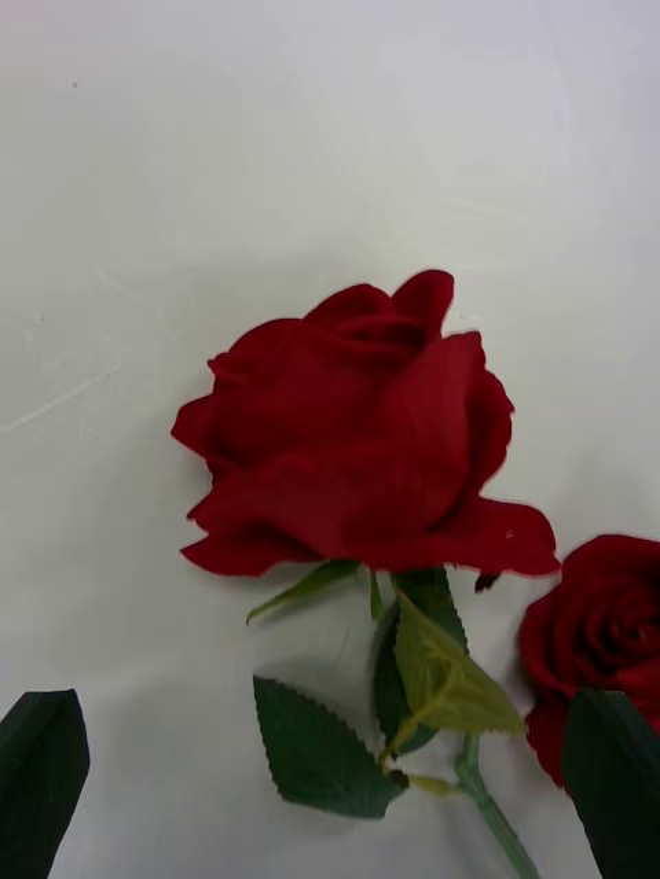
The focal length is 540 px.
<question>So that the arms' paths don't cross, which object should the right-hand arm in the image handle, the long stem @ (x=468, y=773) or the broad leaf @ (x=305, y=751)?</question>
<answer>The long stem</answer>
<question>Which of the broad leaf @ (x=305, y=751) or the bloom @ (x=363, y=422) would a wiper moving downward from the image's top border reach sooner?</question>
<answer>The bloom</answer>
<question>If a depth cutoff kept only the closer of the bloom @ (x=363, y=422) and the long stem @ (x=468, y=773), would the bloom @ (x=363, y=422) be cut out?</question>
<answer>No</answer>
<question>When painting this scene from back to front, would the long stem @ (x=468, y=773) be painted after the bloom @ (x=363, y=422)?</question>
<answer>No</answer>
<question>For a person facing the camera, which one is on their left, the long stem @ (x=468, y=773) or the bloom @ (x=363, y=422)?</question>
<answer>The long stem</answer>
